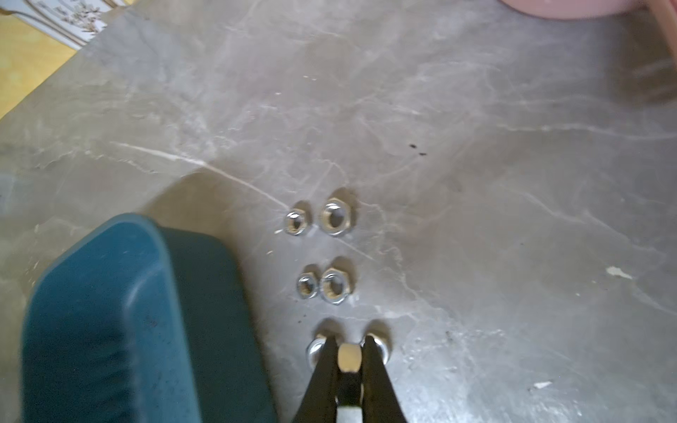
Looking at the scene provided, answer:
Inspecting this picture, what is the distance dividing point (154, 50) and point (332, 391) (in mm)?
385

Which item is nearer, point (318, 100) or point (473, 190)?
point (473, 190)

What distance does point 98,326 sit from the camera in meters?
0.21

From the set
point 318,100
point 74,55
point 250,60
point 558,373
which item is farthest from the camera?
point 74,55

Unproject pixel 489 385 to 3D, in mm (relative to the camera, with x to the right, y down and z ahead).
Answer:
(82, 92, 136)

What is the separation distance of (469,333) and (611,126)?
0.14 meters

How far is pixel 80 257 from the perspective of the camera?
0.589 ft

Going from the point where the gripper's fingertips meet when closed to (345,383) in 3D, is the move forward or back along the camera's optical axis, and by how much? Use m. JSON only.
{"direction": "back", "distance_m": 0.017}

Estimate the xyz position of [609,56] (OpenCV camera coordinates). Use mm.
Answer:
(154, -85, 138)

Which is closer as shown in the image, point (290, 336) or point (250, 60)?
point (290, 336)

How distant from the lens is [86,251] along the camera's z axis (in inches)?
6.95

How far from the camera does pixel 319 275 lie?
6.95 inches

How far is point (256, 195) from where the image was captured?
0.675 feet

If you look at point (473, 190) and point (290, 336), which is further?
point (290, 336)

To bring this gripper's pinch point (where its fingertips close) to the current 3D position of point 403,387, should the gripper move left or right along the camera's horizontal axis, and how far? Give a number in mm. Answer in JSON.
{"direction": "right", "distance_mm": 36}

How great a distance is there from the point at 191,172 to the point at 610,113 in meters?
0.32

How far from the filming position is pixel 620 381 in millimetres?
119

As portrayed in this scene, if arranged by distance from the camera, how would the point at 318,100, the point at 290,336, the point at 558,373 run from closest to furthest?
the point at 558,373 < the point at 290,336 < the point at 318,100

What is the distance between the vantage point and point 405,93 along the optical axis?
17.5 centimetres

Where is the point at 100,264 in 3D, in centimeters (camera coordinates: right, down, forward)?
(-20.3, 4.0, 19.6)

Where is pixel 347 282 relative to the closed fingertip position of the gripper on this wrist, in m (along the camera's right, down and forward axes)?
(0.001, -0.007, 0.065)

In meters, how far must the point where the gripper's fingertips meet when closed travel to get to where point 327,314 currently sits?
0.08

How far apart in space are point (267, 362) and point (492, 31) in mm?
273

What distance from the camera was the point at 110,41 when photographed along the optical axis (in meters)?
0.32

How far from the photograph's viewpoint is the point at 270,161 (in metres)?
0.21

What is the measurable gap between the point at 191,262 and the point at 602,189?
24.3 centimetres
